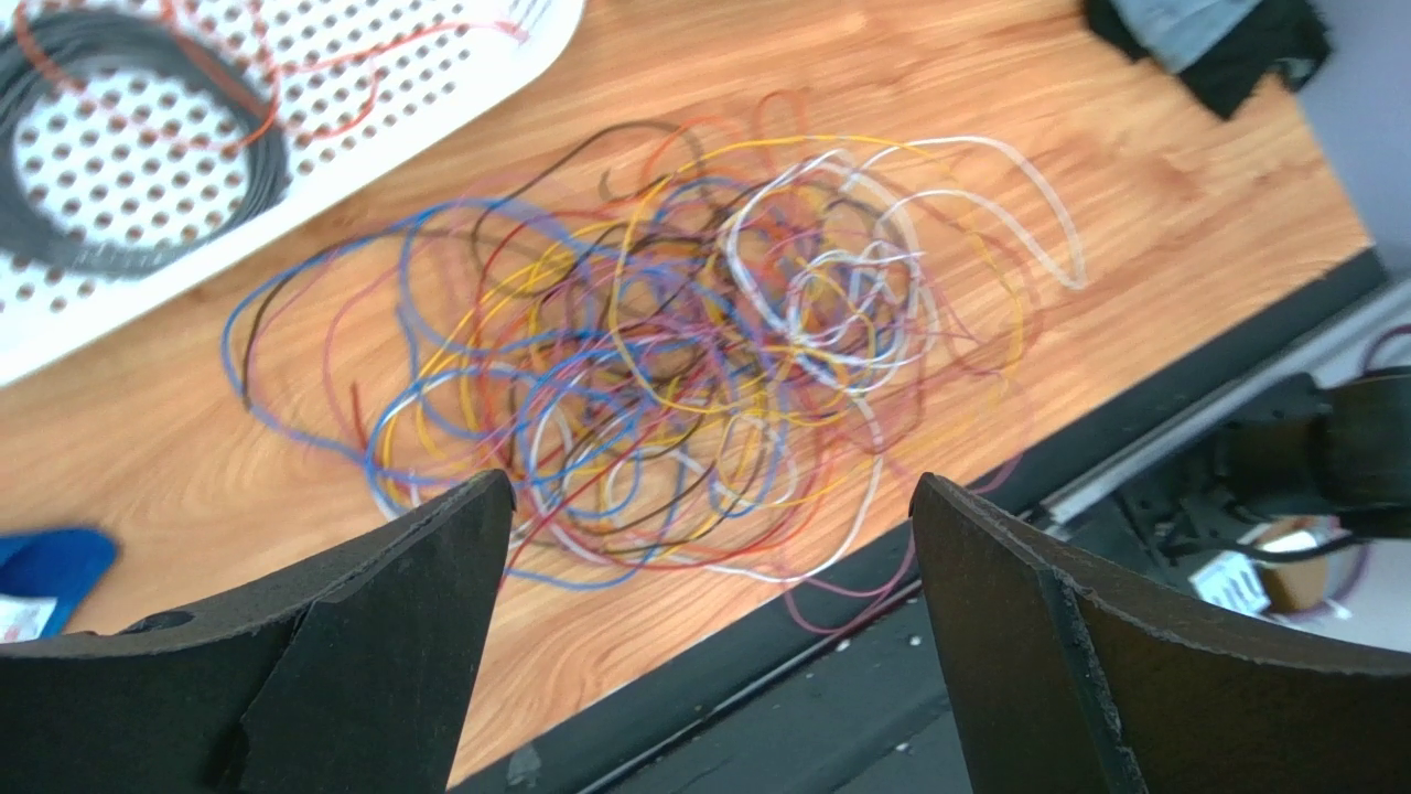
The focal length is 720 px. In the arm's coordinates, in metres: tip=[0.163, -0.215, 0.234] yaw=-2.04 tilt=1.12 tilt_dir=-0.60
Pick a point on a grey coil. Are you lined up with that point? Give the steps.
Grey coil: pixel (90, 40)
Where the gripper would land if it went straight down: (594, 538)
Offset right in the image ≈ -0.236 m
Offset up in the image ≈ 0.207 m
Image right, in the arm's axes = (cos(yaw), sin(yaw)) = (cos(-2.04), sin(-2.04)) = (-0.452, -0.892)
Image up, in the arm's axes = (-sin(yaw), cos(yaw)) = (0.892, -0.452)
Move = offset right · image right + offset up · image up = -0.236 · (-0.452, -0.892) + 0.207 · (0.892, -0.452) = (0.291, 0.117) m
Goal = tip + move = (0.163, -0.215) + (0.291, 0.117) = (0.454, -0.098) m
Distance to move = √(0.291² + 0.117²) = 0.314 m
Lined up (within 0.02 m)? 0.314 ≥ 0.02, so no
